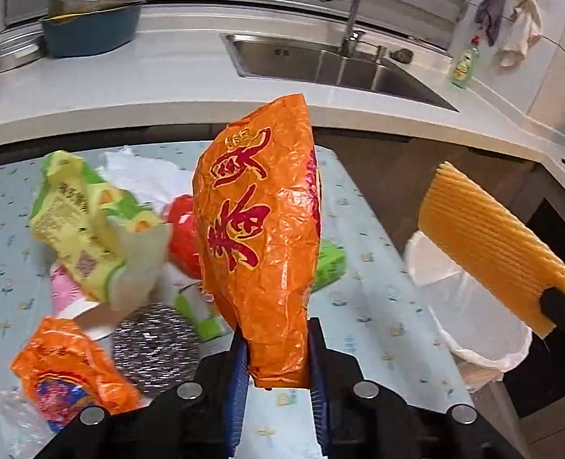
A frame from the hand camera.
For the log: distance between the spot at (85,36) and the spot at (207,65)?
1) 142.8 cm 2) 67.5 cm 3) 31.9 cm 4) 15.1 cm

3

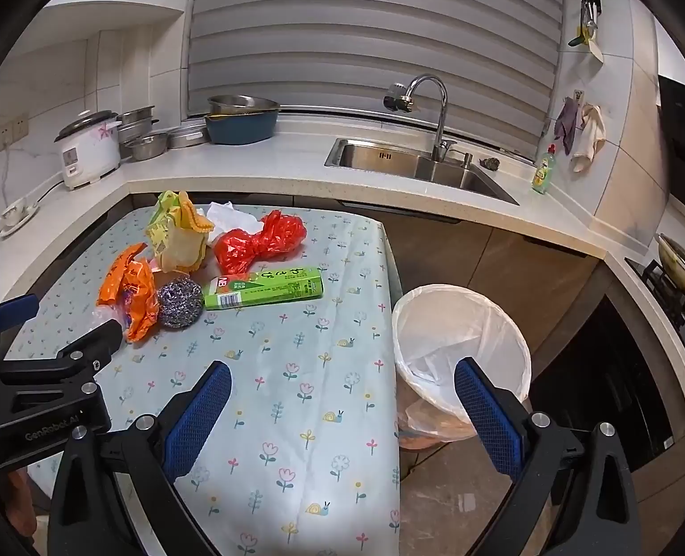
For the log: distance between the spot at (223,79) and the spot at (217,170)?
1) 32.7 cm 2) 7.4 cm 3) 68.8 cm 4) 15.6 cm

3

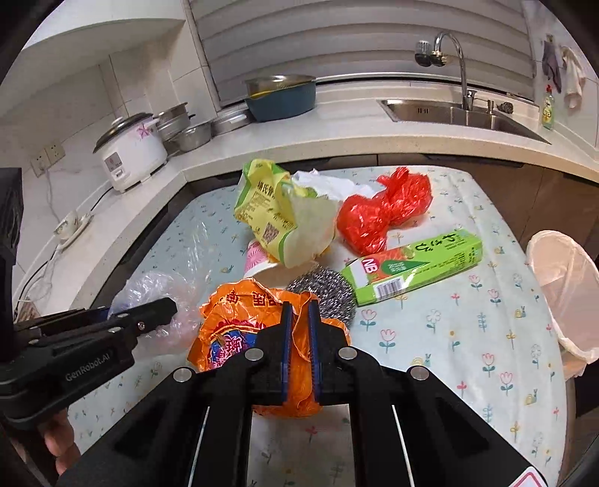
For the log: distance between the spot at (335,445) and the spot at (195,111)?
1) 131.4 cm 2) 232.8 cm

1

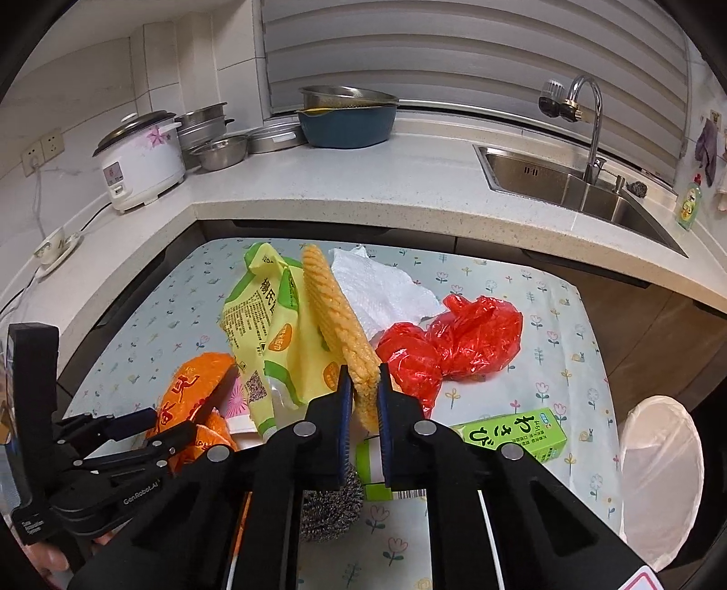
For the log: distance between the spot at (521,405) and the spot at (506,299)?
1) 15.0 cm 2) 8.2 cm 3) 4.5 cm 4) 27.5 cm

1

